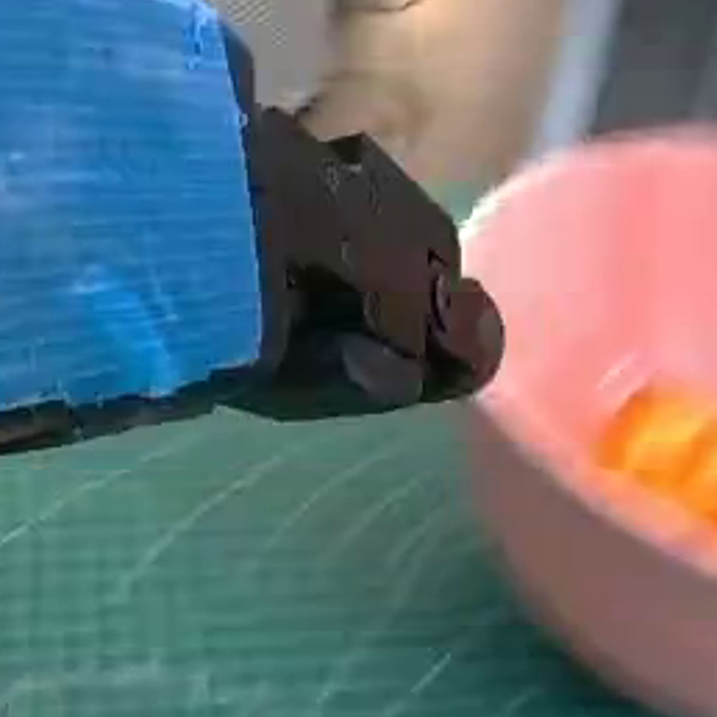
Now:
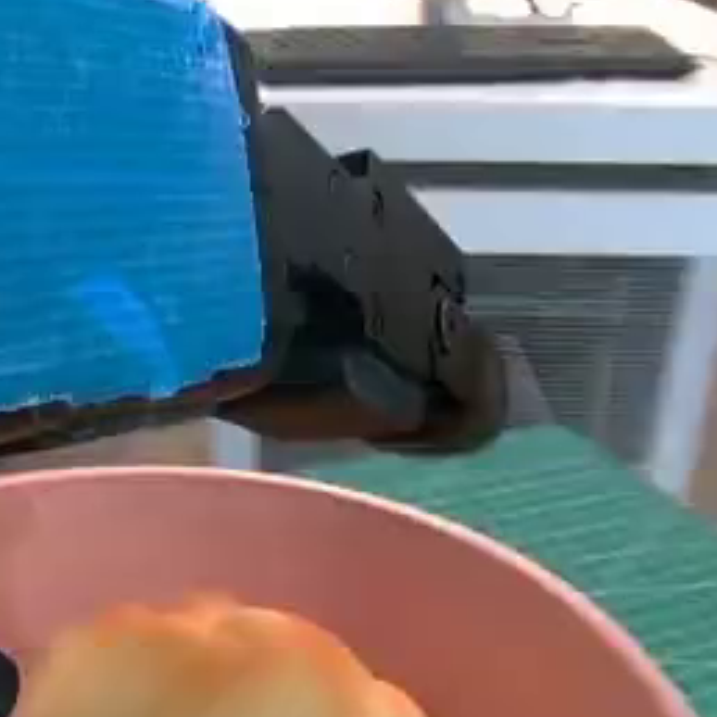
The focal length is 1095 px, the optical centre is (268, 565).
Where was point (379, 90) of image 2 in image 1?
out of view
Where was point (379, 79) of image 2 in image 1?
out of view
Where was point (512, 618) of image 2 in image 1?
out of view
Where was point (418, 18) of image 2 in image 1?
out of view
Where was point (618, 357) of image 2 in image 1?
out of view
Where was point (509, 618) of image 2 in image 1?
out of view
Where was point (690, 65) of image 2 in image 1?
out of view
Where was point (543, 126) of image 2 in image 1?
out of view
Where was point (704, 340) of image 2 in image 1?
out of view
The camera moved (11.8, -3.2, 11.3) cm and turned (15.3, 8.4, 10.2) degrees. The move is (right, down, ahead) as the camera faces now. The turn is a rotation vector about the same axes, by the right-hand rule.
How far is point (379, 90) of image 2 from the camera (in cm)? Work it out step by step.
In image 1: out of view, so can't triangulate
Estimated depth ≈ 96.1 cm
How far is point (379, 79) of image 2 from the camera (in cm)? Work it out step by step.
In image 1: out of view, so can't triangulate
Estimated depth ≈ 98.3 cm
